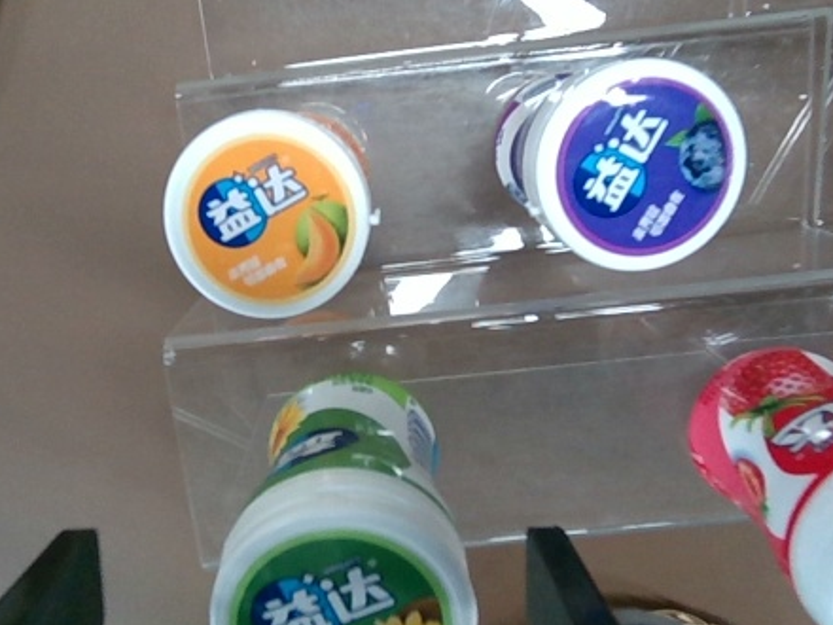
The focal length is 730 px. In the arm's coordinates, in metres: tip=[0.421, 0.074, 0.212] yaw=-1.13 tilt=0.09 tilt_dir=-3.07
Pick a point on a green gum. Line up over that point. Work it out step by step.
Green gum: pixel (343, 597)
Where the gripper would land: (320, 535)
Offset right in the picture ~ 0.005 m
Offset up in the picture ~ -0.008 m
Picture right, in the arm's axes = (cos(yaw), sin(yaw)) = (cos(-1.13), sin(-1.13)) = (0.427, -0.904)
Picture up, in the arm's axes = (-sin(yaw), cos(yaw)) = (0.904, 0.427)
Move = offset right * picture right + offset up * picture up = 0.005 * (0.427, -0.904) + (-0.008) * (0.904, 0.427) = (-0.005, -0.008) m
Target = tip + move = (0.421, 0.074) + (-0.005, -0.008) = (0.416, 0.066) m
Distance to move = sqrt((-0.005)**2 + (-0.008)**2) = 0.009 m
Already lined up (within 0.02 m)? 0.009 < 0.02, so yes
